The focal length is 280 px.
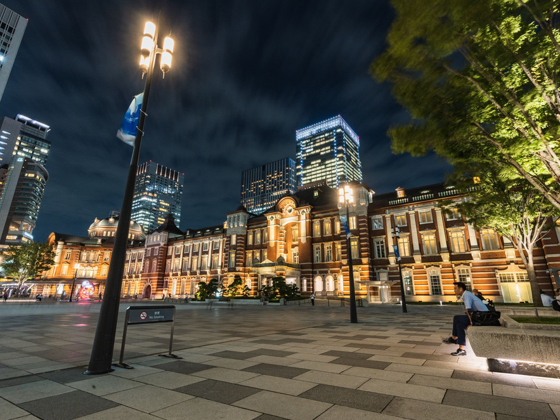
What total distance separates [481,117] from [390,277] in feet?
94.2

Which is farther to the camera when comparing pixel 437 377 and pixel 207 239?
pixel 207 239

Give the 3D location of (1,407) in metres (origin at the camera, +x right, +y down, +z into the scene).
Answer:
(-3.37, 2.39, 3.39)

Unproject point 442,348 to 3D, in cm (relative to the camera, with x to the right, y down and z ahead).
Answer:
(429, 368, 745)

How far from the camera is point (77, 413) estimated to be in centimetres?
328

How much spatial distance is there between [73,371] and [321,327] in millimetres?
10016

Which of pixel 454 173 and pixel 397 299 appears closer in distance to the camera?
pixel 454 173

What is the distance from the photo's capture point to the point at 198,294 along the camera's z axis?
4007 cm

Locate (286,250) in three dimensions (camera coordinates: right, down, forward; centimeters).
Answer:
(109, 661, 4505)

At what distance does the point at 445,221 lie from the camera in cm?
3279

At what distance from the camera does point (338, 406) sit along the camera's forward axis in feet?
11.7

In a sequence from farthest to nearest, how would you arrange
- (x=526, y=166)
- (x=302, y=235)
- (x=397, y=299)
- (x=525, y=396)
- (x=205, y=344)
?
(x=302, y=235)
(x=397, y=299)
(x=526, y=166)
(x=205, y=344)
(x=525, y=396)

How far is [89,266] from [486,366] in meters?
91.4

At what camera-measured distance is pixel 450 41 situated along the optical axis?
7.51m

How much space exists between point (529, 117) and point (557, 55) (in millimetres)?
1670

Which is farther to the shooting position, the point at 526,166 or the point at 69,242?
the point at 69,242

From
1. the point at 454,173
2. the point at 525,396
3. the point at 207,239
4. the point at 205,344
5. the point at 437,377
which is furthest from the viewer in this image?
the point at 207,239

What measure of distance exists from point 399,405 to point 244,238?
46.2m

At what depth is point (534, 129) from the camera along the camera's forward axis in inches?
317

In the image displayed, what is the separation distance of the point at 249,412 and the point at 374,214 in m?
36.6

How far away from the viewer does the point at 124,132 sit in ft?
22.8

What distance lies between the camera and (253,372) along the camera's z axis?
528cm

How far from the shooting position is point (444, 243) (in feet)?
106
